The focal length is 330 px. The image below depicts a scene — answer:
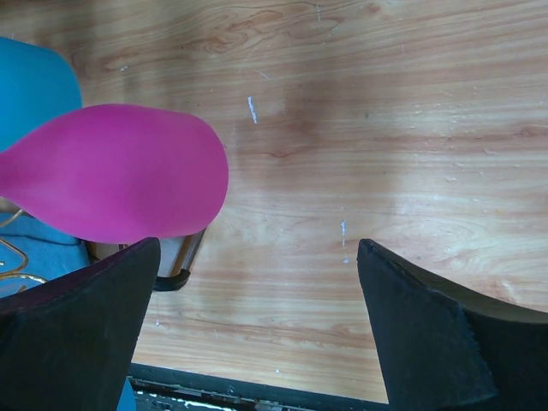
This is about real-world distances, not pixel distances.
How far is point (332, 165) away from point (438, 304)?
0.239 metres

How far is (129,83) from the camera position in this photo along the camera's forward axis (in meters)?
0.361

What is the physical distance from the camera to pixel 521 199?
10.59 inches

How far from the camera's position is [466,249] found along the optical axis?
0.941ft

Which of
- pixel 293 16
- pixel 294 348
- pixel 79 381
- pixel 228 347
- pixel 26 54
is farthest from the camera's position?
pixel 228 347

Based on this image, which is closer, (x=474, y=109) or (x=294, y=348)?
(x=474, y=109)

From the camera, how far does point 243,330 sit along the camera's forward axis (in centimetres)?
36.4

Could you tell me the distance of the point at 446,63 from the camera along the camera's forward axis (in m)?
0.271

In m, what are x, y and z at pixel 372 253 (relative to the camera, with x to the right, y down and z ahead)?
(0.040, 0.019, 0.130)

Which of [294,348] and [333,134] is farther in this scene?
[294,348]

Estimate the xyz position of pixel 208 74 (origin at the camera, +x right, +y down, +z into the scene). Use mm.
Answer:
(-63, -130, 333)

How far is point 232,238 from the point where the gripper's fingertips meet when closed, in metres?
0.207

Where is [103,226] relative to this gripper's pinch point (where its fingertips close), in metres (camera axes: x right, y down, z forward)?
(-0.077, -0.008, 0.014)

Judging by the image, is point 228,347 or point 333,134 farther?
point 228,347

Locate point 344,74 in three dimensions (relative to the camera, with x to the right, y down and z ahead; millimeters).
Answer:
(65, -114, 295)

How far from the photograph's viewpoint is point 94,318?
95 millimetres

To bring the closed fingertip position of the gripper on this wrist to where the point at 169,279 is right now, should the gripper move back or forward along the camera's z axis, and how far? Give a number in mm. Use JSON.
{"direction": "forward", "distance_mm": 144}

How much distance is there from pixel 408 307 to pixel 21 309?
9.7cm

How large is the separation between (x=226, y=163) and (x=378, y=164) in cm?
15.1

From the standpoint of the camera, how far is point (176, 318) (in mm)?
388

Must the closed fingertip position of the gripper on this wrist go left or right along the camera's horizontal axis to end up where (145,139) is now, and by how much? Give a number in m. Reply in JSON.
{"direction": "left", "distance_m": 0.056}

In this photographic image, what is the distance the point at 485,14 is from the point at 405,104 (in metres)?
0.087

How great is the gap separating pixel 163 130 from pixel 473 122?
0.244 metres

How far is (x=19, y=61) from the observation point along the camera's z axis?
222 millimetres

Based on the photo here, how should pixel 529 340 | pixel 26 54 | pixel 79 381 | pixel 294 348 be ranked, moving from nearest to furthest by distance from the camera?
pixel 529 340, pixel 79 381, pixel 26 54, pixel 294 348

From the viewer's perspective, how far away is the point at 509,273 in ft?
0.918

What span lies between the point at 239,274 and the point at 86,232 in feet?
0.684
